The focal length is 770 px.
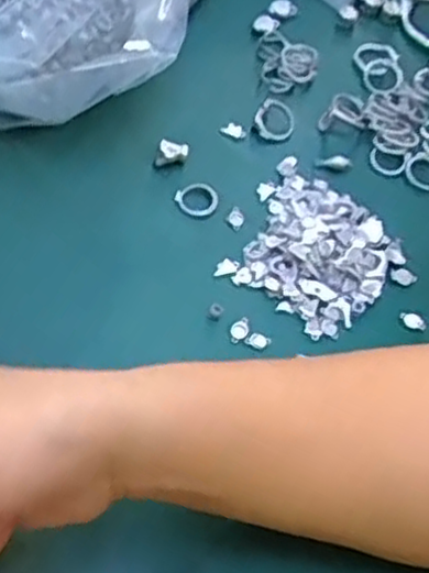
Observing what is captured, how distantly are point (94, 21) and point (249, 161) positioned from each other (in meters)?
0.109

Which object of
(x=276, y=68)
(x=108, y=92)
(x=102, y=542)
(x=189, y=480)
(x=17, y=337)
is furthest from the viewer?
(x=276, y=68)

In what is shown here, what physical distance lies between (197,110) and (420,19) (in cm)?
15.3

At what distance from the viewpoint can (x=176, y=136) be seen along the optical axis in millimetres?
449

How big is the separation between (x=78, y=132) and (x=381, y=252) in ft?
0.572

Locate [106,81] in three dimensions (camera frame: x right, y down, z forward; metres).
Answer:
(-0.056, -0.103, 0.408)

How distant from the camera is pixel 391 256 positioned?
0.410 metres

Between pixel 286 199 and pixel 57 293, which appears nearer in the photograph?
pixel 57 293

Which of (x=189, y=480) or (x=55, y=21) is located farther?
(x=55, y=21)

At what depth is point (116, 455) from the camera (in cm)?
24.8

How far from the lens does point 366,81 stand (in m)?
0.480

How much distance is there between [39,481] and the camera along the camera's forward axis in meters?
0.233

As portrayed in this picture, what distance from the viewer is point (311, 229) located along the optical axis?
408 mm

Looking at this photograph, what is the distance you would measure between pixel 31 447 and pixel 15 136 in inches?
9.36

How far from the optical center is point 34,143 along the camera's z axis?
1.390ft

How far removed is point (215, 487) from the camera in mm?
271

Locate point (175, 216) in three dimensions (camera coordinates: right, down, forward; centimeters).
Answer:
(-2.1, -3.6, 41.6)

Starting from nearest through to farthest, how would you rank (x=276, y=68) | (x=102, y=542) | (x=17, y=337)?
(x=102, y=542)
(x=17, y=337)
(x=276, y=68)

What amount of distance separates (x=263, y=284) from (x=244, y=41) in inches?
7.02

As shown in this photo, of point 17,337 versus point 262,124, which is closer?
point 17,337

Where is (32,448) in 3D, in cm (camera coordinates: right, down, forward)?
(-5.6, 4.9, 22.9)

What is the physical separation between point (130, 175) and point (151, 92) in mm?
61

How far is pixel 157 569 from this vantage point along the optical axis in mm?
304
